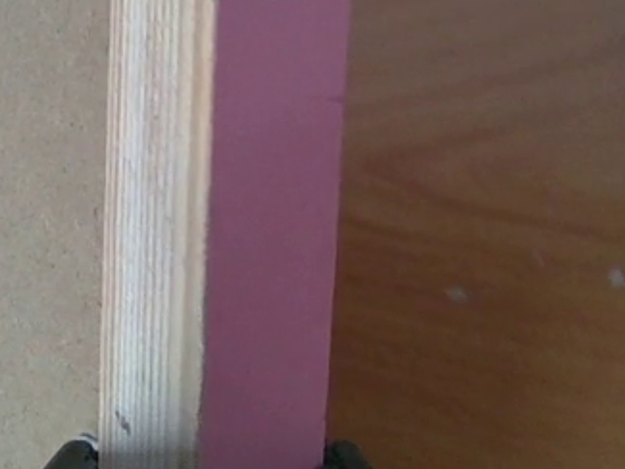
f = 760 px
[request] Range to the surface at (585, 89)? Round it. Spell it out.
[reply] Nineteen centimetres
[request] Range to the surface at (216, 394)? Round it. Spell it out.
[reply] Seven centimetres
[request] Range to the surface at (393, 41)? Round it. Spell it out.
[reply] Twenty-two centimetres
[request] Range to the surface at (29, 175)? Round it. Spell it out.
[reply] Eleven centimetres
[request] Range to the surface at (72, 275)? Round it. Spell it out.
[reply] Ten centimetres
